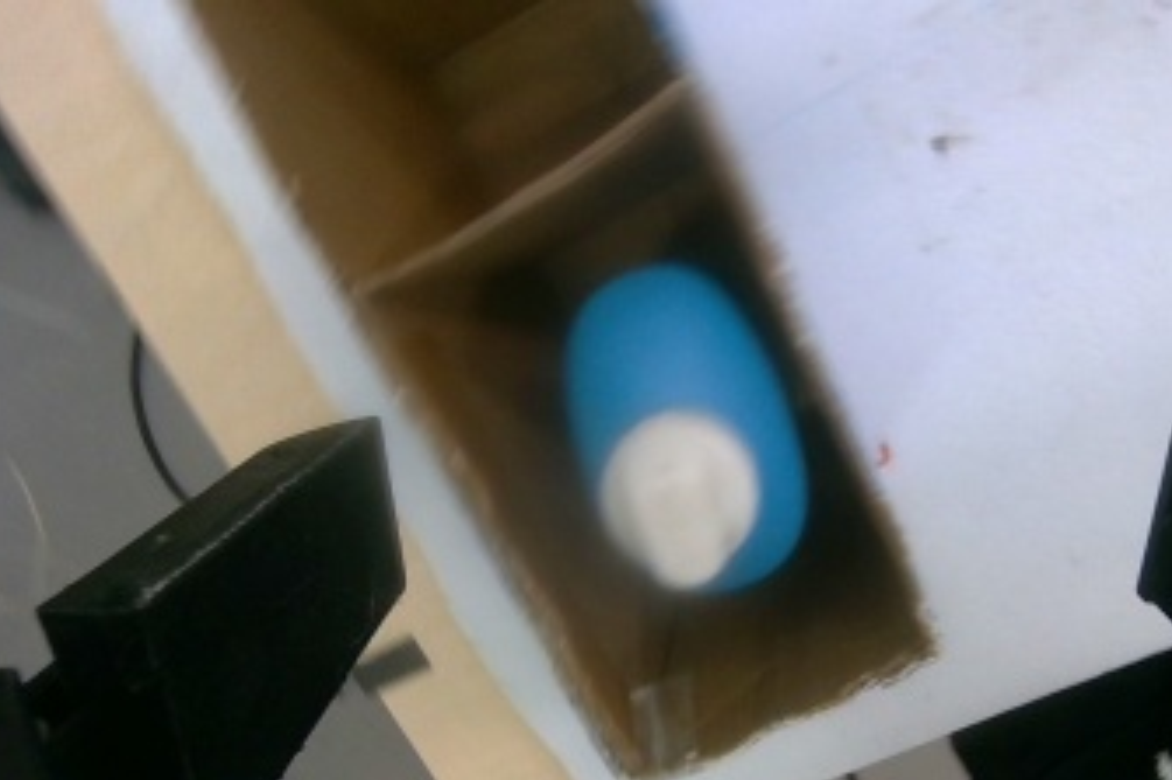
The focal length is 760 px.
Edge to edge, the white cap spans 3.3 cm.
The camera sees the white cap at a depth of 15.4 cm.
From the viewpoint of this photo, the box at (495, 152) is 32.7 cm away.
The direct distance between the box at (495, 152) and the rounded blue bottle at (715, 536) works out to 23.9 cm.
